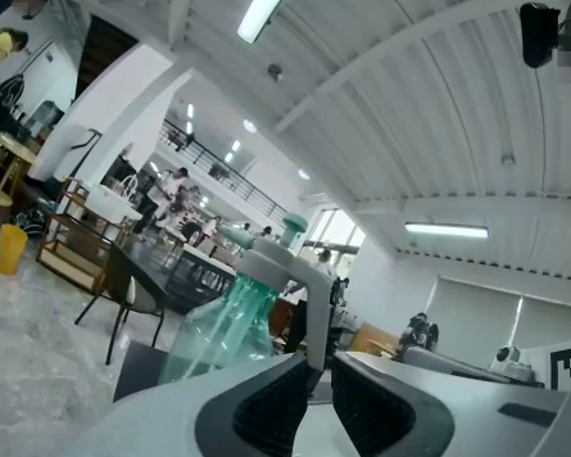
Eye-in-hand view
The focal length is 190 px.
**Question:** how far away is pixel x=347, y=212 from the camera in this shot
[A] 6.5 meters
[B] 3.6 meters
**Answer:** B

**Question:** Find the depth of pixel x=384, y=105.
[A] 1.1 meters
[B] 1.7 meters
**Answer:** B

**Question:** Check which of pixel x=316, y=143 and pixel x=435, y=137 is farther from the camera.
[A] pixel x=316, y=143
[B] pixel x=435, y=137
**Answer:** A

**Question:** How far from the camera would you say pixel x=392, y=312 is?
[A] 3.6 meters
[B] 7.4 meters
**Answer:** A

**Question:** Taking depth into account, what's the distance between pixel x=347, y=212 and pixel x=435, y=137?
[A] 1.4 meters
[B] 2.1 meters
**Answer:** B

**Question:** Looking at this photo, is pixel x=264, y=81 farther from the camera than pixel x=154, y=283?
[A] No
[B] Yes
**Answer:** B

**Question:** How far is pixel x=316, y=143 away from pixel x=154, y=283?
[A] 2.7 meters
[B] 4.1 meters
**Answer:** A

